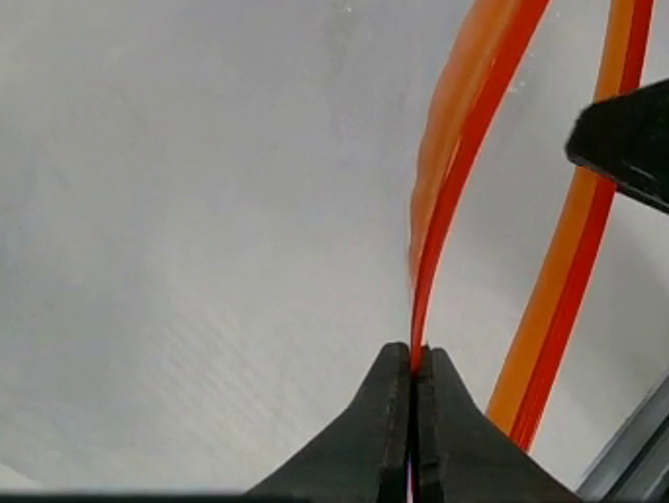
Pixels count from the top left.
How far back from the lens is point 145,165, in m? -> 0.339 m
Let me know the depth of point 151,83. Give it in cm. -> 34.1 cm
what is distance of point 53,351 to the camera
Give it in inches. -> 12.7 in
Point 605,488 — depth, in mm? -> 421 mm
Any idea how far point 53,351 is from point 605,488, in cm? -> 30.1 cm
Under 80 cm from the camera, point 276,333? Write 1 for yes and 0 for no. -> 1
